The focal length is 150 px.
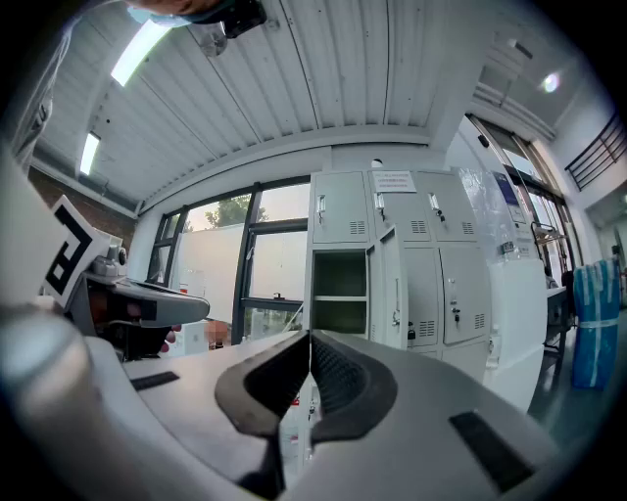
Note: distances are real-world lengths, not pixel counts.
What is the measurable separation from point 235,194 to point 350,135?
5.659 ft

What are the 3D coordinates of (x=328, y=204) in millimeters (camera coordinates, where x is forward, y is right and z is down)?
(722, 78, -254)

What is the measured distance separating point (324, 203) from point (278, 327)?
127.4cm

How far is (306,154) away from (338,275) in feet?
4.593

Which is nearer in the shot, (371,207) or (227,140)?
(371,207)

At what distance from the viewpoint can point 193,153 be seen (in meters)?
1.550

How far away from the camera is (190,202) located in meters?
2.174

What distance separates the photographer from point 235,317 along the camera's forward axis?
4.468ft

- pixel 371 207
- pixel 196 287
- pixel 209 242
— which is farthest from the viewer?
pixel 209 242

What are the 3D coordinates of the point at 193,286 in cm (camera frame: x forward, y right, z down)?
(108.7, -106.3, 28.4)

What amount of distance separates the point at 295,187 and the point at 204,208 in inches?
65.73

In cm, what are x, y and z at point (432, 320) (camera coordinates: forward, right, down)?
(48.1, 49.0, 27.3)

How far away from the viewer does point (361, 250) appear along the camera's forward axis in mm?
637

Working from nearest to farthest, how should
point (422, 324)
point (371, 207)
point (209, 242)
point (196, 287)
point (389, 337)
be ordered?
point (389, 337) → point (422, 324) → point (371, 207) → point (196, 287) → point (209, 242)

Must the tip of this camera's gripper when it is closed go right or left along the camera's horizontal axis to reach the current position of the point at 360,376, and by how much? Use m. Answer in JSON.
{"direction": "right", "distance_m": 0.029}

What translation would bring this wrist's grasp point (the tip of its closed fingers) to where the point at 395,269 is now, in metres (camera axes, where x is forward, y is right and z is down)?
(0.289, 0.245, -0.008)

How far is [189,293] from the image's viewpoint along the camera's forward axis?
3.418 ft

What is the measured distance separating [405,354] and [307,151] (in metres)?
1.897

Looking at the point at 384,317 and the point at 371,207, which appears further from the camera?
the point at 371,207

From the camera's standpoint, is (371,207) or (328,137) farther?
(328,137)

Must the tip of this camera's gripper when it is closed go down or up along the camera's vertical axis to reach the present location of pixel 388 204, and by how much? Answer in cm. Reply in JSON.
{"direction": "up", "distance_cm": 29.2}

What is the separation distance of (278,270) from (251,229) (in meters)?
0.595

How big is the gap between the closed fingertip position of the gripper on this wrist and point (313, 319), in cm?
56.8

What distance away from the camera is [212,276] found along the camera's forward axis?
1.689m

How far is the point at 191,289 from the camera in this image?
1.067 m

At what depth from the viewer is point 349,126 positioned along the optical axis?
1.347 meters

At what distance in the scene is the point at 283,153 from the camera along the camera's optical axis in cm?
153.9
